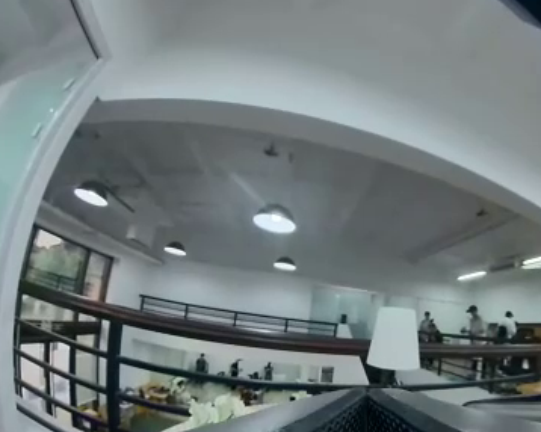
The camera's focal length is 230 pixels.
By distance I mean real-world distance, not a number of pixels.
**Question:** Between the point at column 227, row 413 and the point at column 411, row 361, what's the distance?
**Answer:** About 0.48 m.

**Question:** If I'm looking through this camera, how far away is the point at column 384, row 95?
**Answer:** About 1.43 m.

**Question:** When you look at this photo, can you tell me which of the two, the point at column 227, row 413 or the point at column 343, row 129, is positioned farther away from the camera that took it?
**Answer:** The point at column 343, row 129.

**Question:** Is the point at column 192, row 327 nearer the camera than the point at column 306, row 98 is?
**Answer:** Yes.

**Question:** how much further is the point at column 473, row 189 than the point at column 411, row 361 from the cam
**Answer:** About 0.84 m.

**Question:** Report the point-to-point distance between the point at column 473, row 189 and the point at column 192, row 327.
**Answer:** About 1.96 m.

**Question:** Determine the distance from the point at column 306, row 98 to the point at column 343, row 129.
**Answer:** About 0.30 m.

